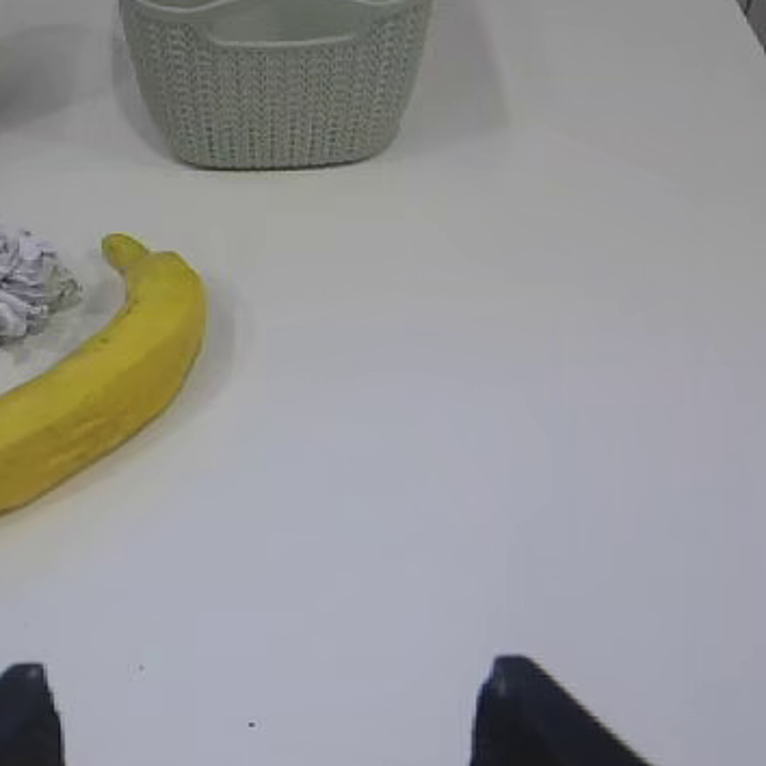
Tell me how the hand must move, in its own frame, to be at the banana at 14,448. In the end effector's own frame, reaching the banana at 14,448 takes a move of 86 mm to the left, 82 mm down and 262 mm forward.
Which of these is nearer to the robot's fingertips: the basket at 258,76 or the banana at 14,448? Given the basket at 258,76 and the banana at 14,448, the closer one to the gripper is the banana.
